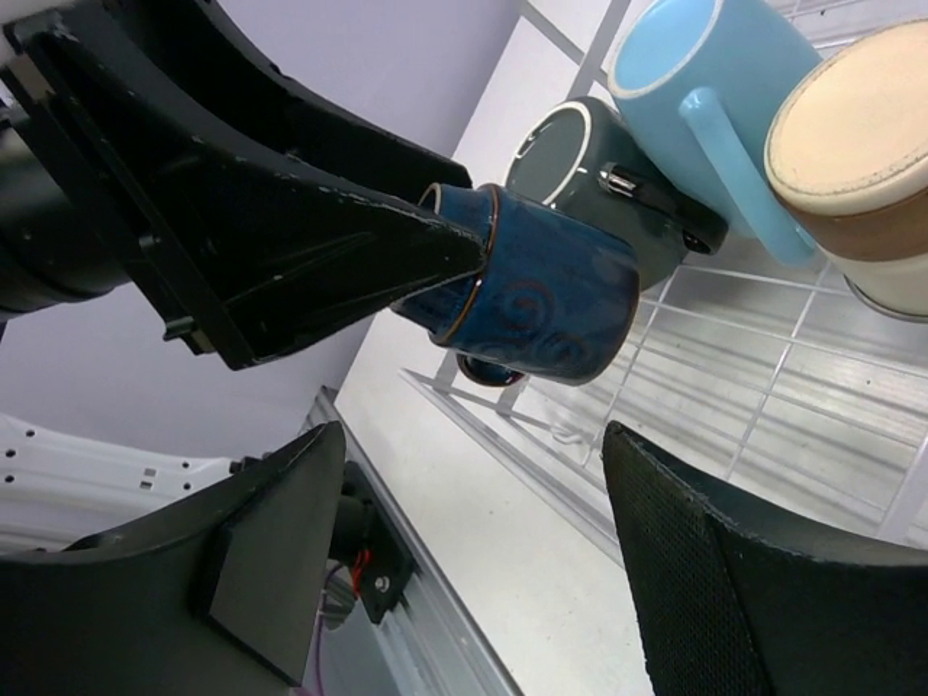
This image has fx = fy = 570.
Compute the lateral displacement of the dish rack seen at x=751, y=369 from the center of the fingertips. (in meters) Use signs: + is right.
0.156
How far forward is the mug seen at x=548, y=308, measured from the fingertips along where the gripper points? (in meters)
0.055
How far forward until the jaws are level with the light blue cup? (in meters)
0.143
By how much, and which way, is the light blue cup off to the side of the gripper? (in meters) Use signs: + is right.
0.090
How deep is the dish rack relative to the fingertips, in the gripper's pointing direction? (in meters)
0.117
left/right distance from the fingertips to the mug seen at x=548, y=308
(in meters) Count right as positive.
0.026
